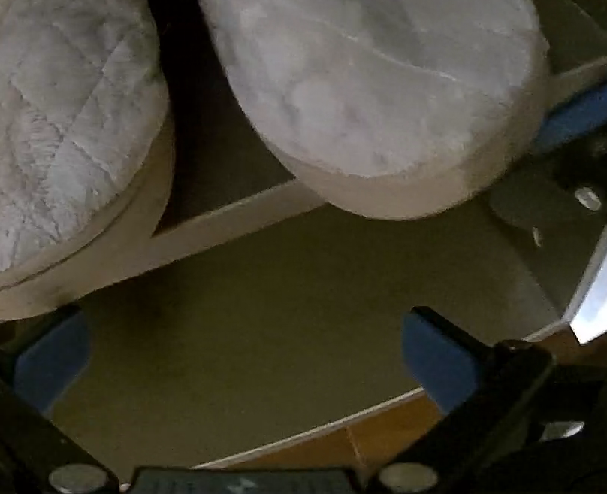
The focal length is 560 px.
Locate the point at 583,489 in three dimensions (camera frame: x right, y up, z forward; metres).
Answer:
(0.035, -0.031, 0.059)

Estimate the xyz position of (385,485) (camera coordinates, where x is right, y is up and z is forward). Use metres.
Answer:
(0.010, -0.029, 0.065)

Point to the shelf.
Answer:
(245, 210)

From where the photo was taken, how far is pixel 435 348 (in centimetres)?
12.8

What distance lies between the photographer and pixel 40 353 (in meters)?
0.11

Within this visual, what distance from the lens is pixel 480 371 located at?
10.8cm

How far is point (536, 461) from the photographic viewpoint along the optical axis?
66mm

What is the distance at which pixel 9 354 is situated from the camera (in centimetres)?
10.1

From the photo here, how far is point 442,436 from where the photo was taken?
7.6 centimetres

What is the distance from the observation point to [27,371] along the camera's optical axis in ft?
0.34

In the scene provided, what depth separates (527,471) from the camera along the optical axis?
0.211ft
